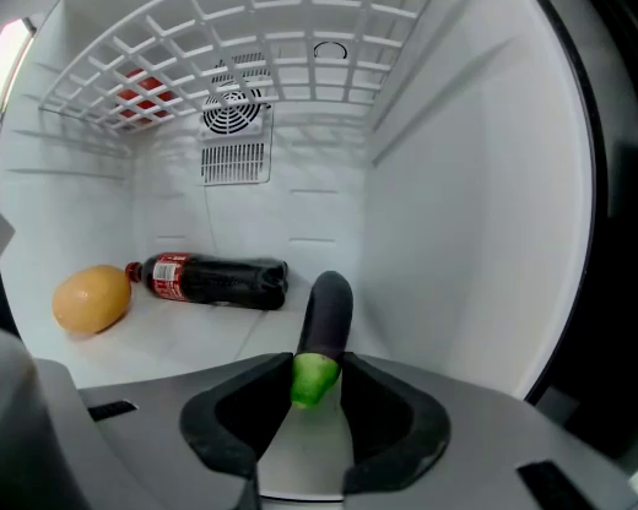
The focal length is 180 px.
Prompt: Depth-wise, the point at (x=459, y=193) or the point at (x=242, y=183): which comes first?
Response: point at (x=459, y=193)

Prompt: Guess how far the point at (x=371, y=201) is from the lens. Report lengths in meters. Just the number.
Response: 0.187

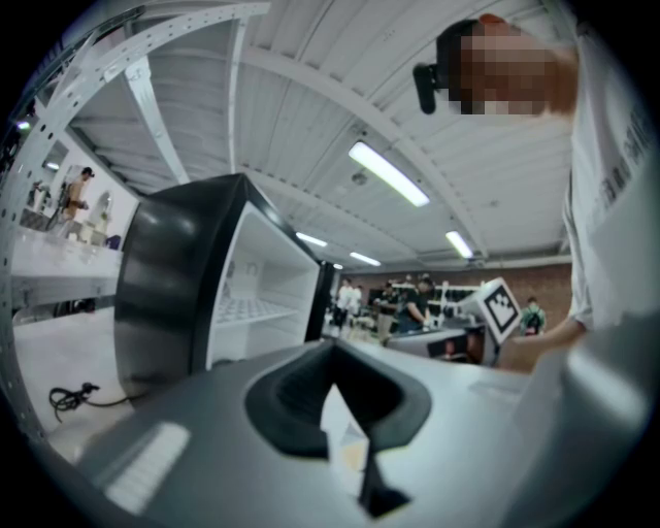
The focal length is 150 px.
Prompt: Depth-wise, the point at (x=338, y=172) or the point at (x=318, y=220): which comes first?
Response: point at (x=338, y=172)

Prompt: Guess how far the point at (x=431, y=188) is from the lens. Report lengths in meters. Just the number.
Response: 1.939

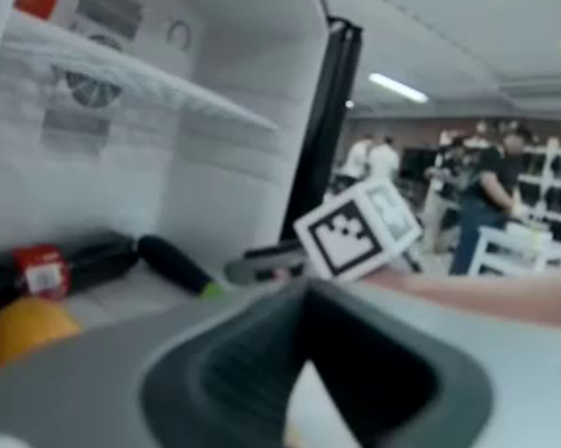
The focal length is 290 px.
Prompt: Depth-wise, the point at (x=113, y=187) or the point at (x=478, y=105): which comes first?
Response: point at (x=113, y=187)

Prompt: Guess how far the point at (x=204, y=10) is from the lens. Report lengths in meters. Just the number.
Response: 0.339

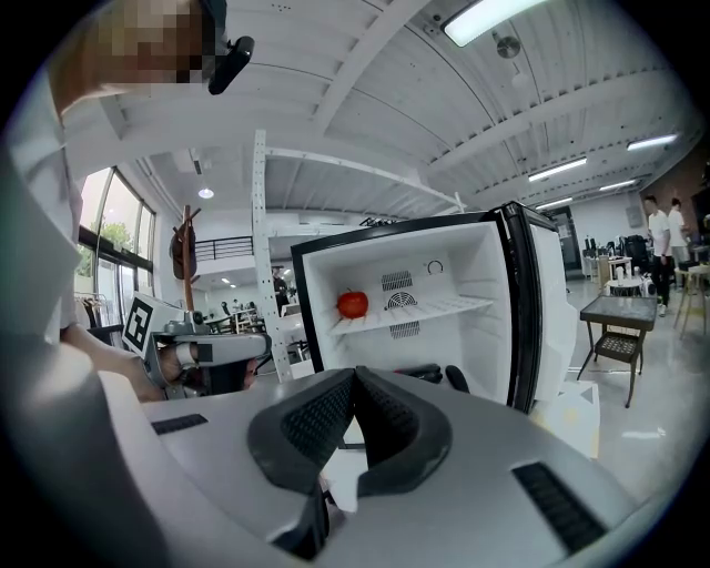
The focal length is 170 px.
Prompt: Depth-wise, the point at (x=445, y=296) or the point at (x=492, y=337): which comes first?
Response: point at (x=492, y=337)

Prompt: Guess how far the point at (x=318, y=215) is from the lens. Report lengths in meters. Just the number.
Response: 1.402

